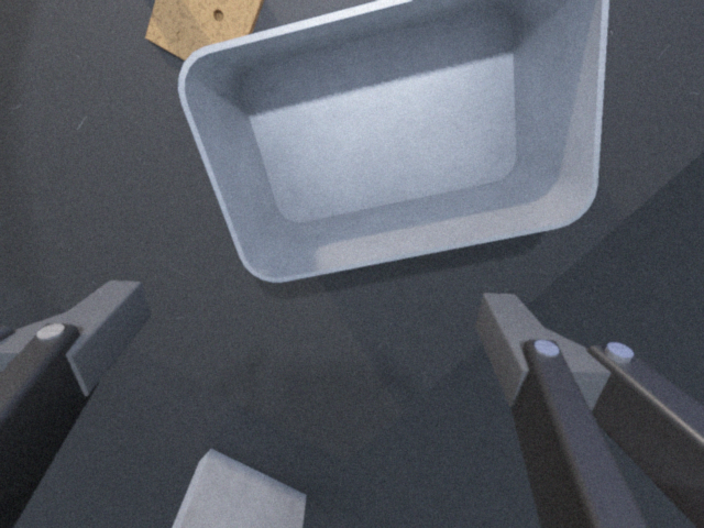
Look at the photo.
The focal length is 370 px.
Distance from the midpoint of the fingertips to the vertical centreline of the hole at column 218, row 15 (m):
0.201 m
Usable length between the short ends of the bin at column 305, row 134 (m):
0.349 m
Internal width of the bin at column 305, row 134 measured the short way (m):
0.214 m
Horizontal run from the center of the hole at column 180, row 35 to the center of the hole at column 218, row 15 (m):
0.053 m
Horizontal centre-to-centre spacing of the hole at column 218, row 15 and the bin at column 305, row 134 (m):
0.239 m
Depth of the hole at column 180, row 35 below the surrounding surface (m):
0.003 m
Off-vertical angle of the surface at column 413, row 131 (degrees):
90°
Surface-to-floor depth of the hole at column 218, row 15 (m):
0.012 m
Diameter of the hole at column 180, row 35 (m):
0.010 m
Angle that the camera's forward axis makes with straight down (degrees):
25°
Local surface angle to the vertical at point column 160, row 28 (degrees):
90°
